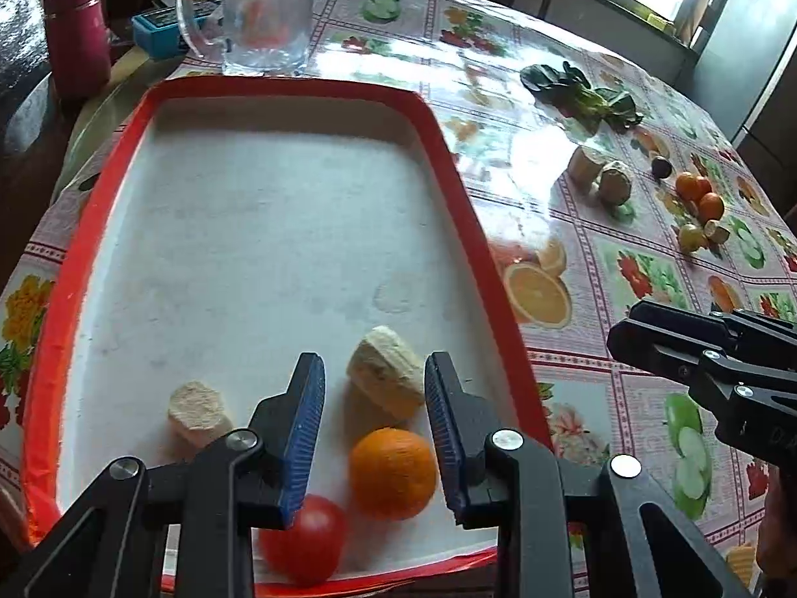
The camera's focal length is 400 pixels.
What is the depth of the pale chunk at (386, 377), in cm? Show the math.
Physical size: about 2.7 cm
Edge pixels: (368, 399), (412, 349)
Size in the image = sqrt((412 - 368)^2 + (399 - 349)^2) = 67 px
Distance from the camera = focal length * physical size / size in the image = 400 * 2.7 / 67 = 16.1 cm
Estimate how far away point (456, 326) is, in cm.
20.1
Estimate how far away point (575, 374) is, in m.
0.196
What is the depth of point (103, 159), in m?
0.230
